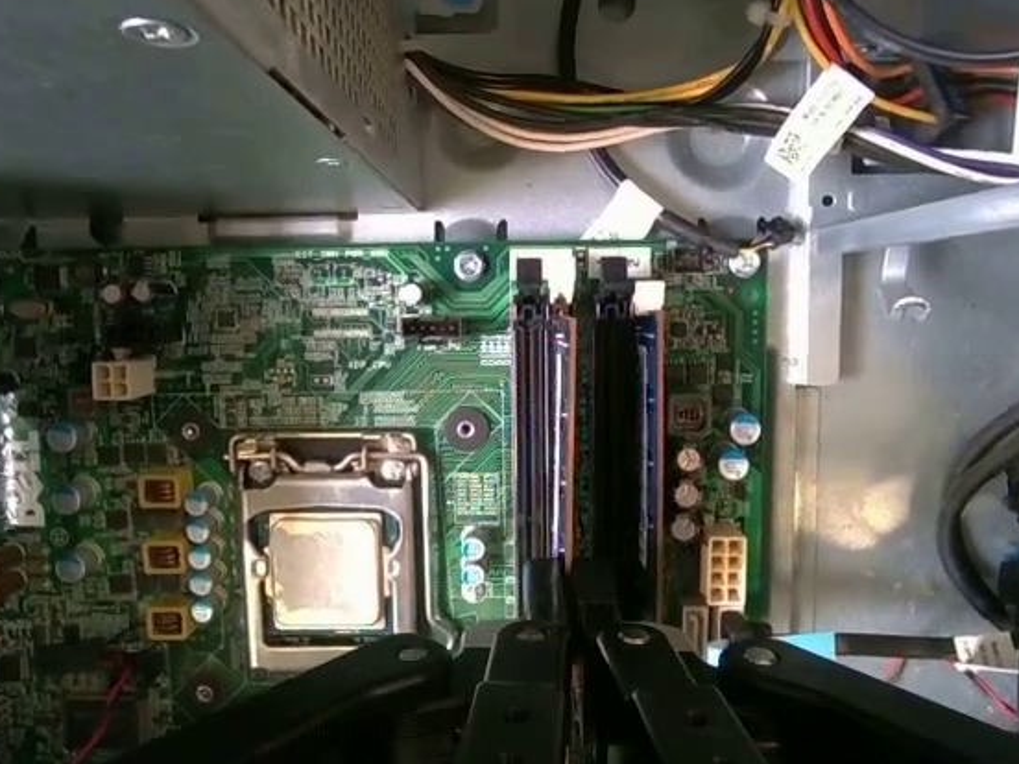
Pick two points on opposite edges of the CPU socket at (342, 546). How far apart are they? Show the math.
Real size ≈ 4.9 cm
Edges: (243, 555), (425, 539)
Size in the image = √((425 - 243)² + (555 - 539)²) = 183 px
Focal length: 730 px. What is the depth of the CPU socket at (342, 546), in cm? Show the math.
Distance = focal length × real size / size in the image = 730 × 4.9 / 183 = 19.5 cm
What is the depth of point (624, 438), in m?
0.17
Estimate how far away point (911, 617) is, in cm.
21.7
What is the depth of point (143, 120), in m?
0.10
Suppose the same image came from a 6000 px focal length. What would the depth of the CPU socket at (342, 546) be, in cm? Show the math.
Distance = focal length × real size / size in the image = 6000 × 4.9 / 183 = 160.7 cm
